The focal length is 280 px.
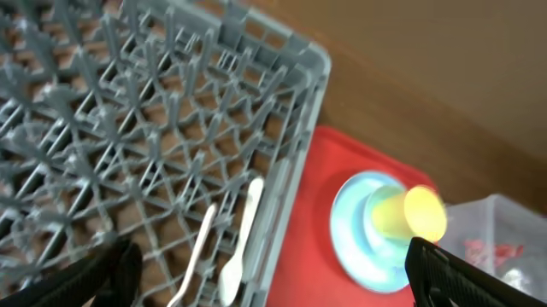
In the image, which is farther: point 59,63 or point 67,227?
point 59,63

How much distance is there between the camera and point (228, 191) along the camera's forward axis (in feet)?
1.215

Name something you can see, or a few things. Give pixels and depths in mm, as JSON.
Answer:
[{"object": "white plastic spoon", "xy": [244, 226], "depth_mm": 353}, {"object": "white plastic fork", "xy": [198, 247], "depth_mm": 322}]

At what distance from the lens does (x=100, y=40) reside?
0.374 meters

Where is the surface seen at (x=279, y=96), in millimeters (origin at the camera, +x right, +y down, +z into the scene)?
(9, -93, 447)

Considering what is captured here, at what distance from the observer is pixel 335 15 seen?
51.6 cm

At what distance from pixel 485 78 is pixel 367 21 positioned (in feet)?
0.847

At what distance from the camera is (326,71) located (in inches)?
15.23

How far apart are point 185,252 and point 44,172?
18.0 cm

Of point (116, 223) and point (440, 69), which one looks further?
point (440, 69)

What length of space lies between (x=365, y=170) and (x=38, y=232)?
0.451 metres

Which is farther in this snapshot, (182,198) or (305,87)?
(305,87)

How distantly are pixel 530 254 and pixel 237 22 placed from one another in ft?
2.345

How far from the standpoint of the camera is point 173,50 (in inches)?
15.92

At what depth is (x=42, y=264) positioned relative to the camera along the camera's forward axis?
10.94 inches

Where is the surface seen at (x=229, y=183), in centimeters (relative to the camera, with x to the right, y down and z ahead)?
(-5.8, 3.8, 36.1)

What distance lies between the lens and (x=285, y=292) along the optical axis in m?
0.372

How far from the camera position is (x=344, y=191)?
444 mm
